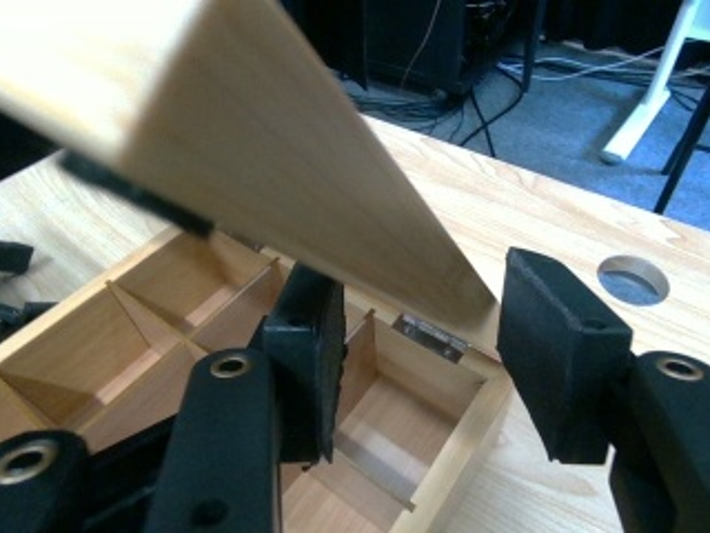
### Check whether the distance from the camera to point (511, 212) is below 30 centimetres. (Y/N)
N

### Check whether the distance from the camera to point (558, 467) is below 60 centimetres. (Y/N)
Y

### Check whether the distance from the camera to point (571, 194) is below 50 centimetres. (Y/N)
Y

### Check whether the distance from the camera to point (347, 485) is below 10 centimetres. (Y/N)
N

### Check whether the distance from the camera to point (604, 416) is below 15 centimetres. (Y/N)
Y

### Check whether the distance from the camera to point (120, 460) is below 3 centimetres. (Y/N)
N

